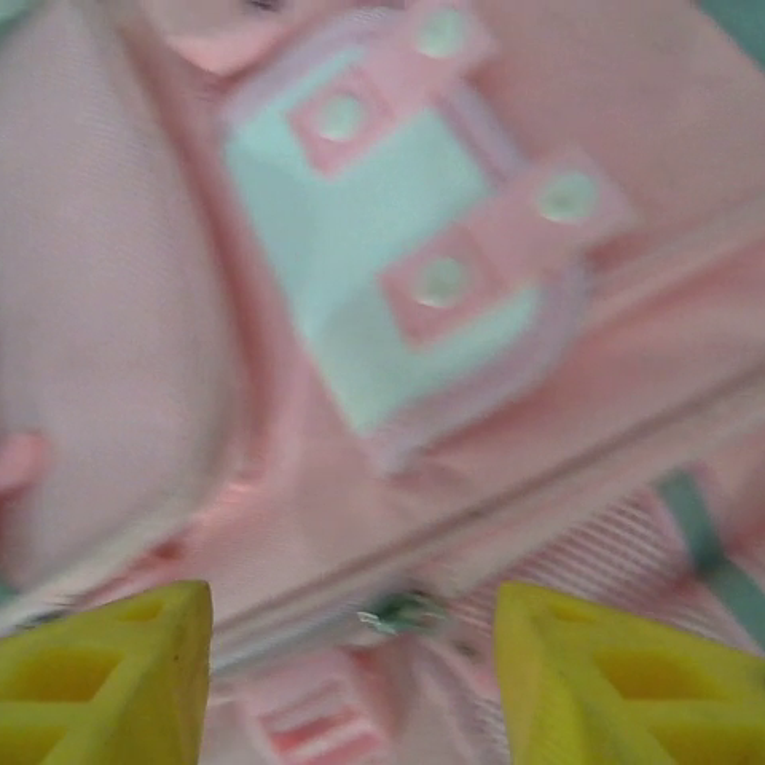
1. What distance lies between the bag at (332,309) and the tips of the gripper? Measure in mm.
About 79 mm
